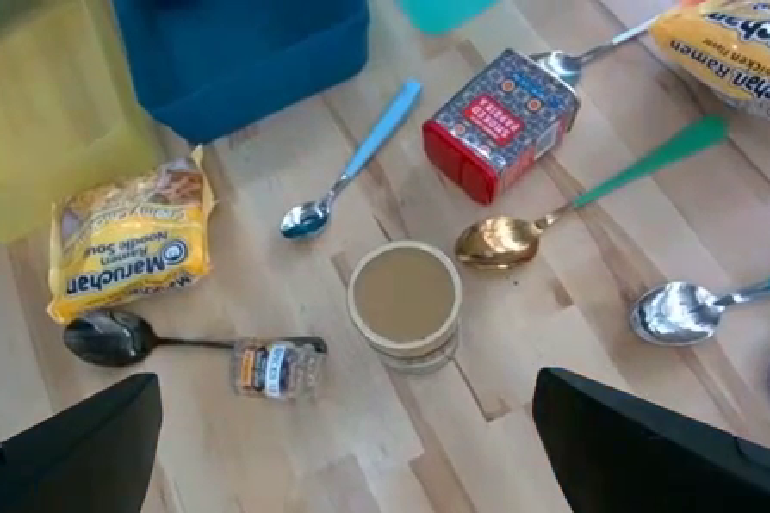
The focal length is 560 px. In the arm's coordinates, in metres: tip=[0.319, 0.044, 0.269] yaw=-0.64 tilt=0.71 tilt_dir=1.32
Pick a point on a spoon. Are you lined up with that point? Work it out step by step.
Spoon: at (304, 222)
Spot straight below the gripper: (459, 451)
Error right in the picture ≈ -0.098 m
Error up in the picture ≈ 0.164 m
Picture right, in the arm's axes = (cos(yaw), sin(yaw)) = (cos(-0.64), sin(-0.64)) = (0.802, -0.597)
Picture up, in the arm's axes = (-sin(yaw), cos(yaw)) = (0.597, 0.802)
Move = error right * picture right + error up * picture up = -0.098 * (0.802, -0.597) + 0.164 * (0.597, 0.802) = (0.019, 0.190) m
Target = tip + move = (0.319, 0.044) + (0.019, 0.190) = (0.338, 0.234) m
Distance to move = sqrt(0.019^2 + 0.190^2) = 0.191 m
Lined up (within 0.02 m)? 0.191 >= 0.02, so no
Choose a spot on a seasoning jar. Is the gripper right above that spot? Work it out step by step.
Seasoning jar: at (278, 364)
Spot straight below the gripper: (459, 451)
Error right in the picture ≈ -0.108 m
Error up in the picture ≈ 0.055 m
Picture right, in the arm's axes = (cos(yaw), sin(yaw)) = (cos(-0.64), sin(-0.64)) = (0.802, -0.597)
Picture up, in the arm's axes = (-sin(yaw), cos(yaw)) = (0.597, 0.802)
Move = error right * picture right + error up * picture up = -0.108 * (0.802, -0.597) + 0.055 * (0.597, 0.802) = (-0.054, 0.109) m
Target = tip + move = (0.319, 0.044) + (-0.054, 0.109) = (0.265, 0.153) m
Distance to move = sqrt((-0.054)^2 + 0.109^2) = 0.122 m
Lined up (within 0.02 m)? 0.122 >= 0.02, so no
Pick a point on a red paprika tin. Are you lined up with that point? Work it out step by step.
Red paprika tin: at (503, 121)
Spot straight below the gripper: (459, 451)
Error right in the picture ≈ 0.047 m
Error up in the picture ≈ 0.208 m
Picture right, in the arm's axes = (cos(yaw), sin(yaw)) = (cos(-0.64), sin(-0.64)) = (0.802, -0.597)
Picture up, in the arm's axes = (-sin(yaw), cos(yaw)) = (0.597, 0.802)
Move = error right * picture right + error up * picture up = 0.047 * (0.802, -0.597) + 0.208 * (0.597, 0.802) = (0.162, 0.139) m
Target = tip + move = (0.319, 0.044) + (0.162, 0.139) = (0.481, 0.183) m
Distance to move = sqrt(0.162^2 + 0.139^2) = 0.213 m
Lined up (within 0.02 m)? 0.213 >= 0.02, so no
